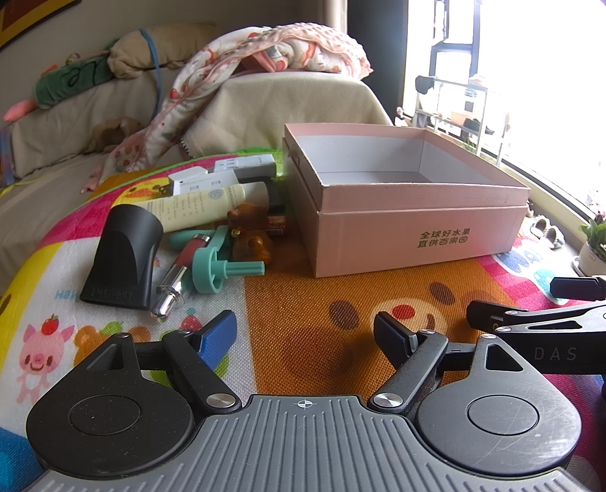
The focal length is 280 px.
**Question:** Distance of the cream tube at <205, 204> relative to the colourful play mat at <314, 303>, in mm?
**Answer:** 116

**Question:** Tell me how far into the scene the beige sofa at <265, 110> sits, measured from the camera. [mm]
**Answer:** 413

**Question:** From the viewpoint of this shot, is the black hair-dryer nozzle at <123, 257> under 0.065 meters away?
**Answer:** no

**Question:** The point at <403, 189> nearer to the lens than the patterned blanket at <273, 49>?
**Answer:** yes

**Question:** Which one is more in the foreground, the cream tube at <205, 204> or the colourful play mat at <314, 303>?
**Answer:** colourful play mat

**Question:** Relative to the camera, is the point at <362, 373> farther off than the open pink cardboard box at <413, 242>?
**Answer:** no

